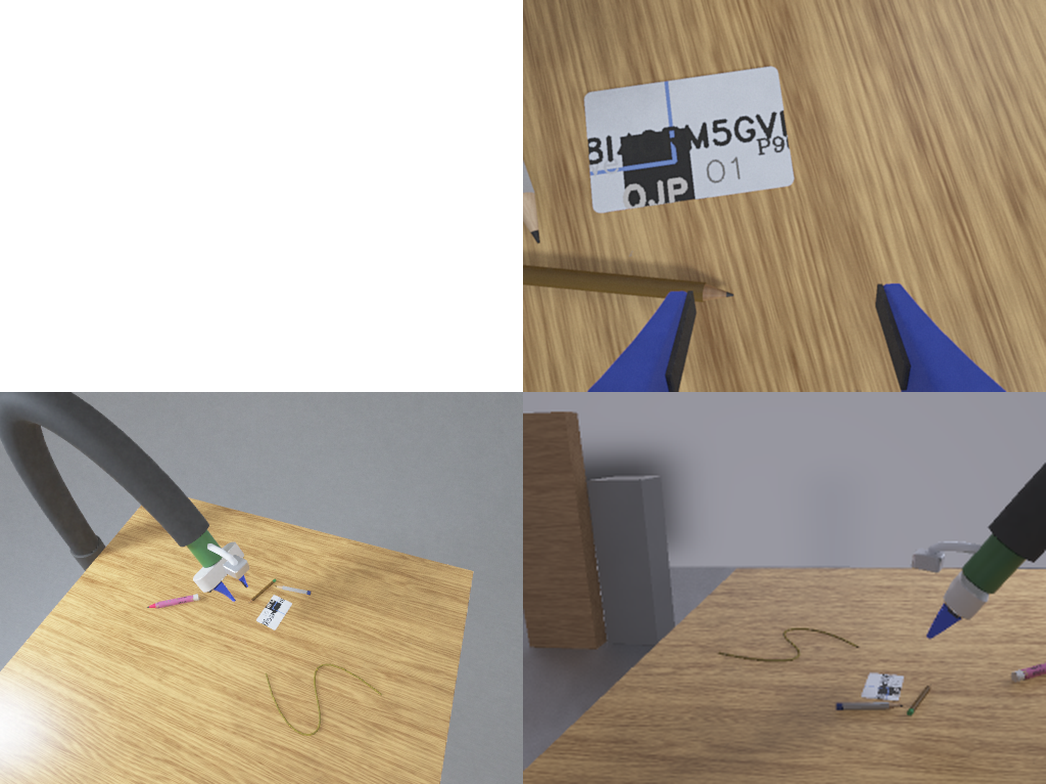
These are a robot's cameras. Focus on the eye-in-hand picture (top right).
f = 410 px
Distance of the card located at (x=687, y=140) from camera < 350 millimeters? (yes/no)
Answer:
Yes.
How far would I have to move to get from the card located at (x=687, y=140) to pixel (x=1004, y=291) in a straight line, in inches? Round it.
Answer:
6 inches.
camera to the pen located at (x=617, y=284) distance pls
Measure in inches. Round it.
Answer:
6 inches.
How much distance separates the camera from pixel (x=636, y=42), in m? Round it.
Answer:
0.19 meters.
